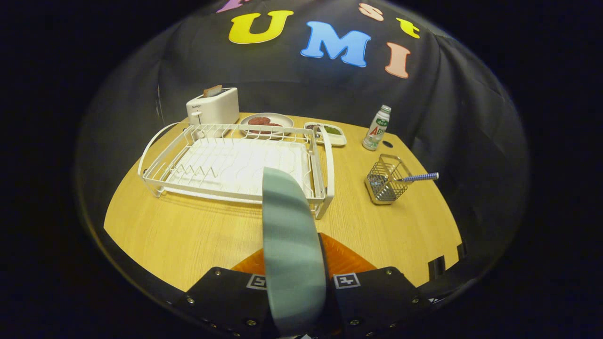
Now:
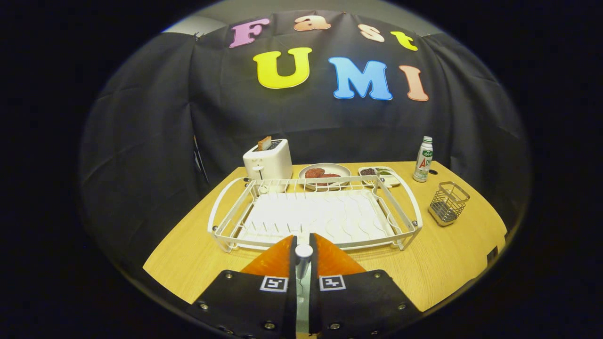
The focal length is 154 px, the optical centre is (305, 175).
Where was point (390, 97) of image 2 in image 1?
[363, 64]
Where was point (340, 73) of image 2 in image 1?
[314, 34]
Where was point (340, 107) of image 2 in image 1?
[304, 64]
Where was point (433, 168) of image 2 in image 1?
[389, 141]
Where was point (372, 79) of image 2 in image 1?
[349, 45]
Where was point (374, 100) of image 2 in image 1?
[344, 64]
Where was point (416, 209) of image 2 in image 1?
[330, 170]
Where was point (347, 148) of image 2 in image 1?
[302, 104]
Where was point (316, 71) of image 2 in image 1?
[290, 32]
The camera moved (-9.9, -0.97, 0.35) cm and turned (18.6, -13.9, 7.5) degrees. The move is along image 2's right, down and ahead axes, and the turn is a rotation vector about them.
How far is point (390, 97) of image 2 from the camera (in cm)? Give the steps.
Match in image 1: (363, 64)
Lens distortion: too large to triangulate
Depth ≈ 67.5 cm
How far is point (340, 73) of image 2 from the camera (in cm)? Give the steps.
Match in image 1: (314, 34)
Lens distortion: too large to triangulate
Depth ≈ 63.2 cm
